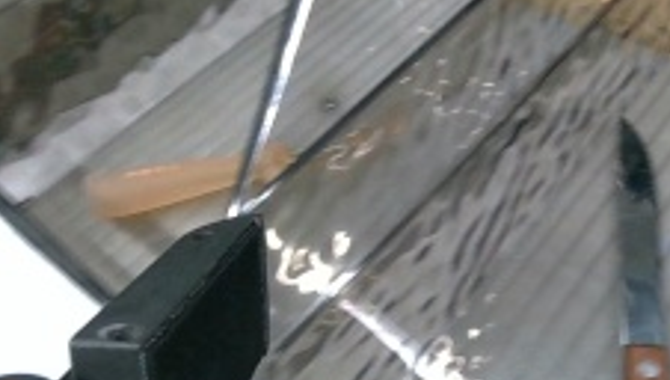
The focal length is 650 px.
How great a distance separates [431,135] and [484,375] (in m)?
0.086

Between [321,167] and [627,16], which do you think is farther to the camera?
[627,16]

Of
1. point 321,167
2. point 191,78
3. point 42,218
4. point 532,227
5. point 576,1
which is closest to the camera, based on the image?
point 321,167

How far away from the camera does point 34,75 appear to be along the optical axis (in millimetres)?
301

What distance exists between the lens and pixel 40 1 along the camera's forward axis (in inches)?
11.49

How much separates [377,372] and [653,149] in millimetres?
152

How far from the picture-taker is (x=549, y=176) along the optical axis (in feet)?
0.760

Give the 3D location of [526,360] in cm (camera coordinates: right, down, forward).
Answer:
(6.4, 5.7, 20.9)

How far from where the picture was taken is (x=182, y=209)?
0.919 feet

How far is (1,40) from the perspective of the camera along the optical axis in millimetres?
289

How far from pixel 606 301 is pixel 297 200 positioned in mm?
115

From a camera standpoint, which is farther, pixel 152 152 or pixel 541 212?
pixel 152 152

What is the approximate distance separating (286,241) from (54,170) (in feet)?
0.544

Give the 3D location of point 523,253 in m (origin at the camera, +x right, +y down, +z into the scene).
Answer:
(0.071, 0.024, 0.234)

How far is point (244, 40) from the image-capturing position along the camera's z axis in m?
0.351

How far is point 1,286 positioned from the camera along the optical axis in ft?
0.910

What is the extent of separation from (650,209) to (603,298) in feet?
0.140

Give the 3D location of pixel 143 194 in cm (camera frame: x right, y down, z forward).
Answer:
(-7.5, 0.2, 27.3)

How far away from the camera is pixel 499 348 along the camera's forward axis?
0.701 ft

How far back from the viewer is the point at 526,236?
239 mm

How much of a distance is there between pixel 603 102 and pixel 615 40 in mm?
29

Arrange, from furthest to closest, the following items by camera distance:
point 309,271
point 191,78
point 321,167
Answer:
point 191,78 > point 309,271 > point 321,167

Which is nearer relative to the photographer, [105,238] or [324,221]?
[324,221]
